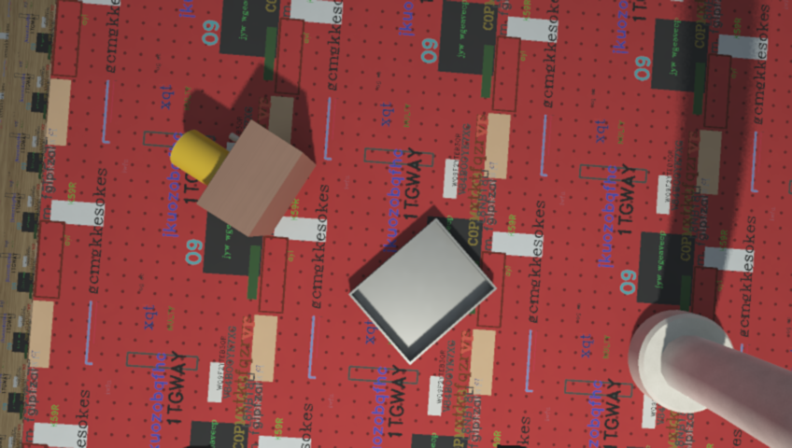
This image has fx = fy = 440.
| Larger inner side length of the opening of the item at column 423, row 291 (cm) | 10 |
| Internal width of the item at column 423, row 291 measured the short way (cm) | 8 |
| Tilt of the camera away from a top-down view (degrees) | 2 |
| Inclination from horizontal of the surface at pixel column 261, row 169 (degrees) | 0 |
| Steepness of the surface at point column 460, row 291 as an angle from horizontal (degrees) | 0 |
